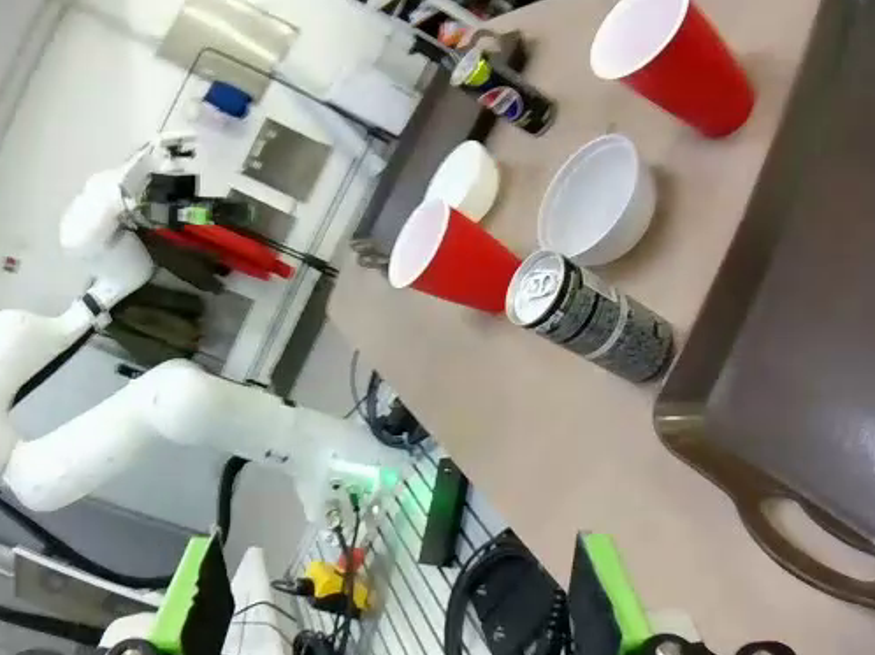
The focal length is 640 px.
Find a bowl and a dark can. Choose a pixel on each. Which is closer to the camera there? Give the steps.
Bowl: at (582, 209), depth ≈ 52.7 cm
Dark can: at (559, 299), depth ≈ 36.6 cm
Comparison: 36.6 < 52.7
Closer to the camera: dark can
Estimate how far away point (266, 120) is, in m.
4.185
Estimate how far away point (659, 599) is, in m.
0.347
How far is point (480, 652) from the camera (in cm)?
67.3
